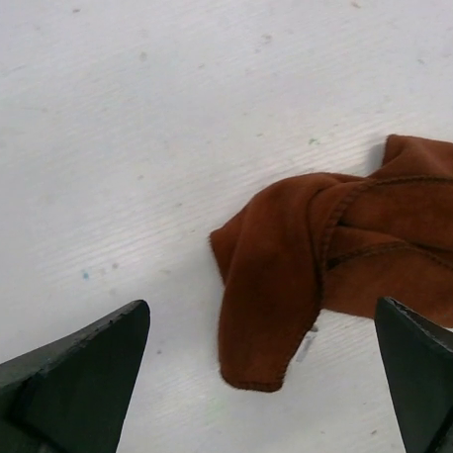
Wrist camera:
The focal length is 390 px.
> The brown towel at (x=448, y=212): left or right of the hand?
Right.
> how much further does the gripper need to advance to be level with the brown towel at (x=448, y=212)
0.076 m.
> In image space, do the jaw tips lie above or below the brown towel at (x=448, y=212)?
Below.
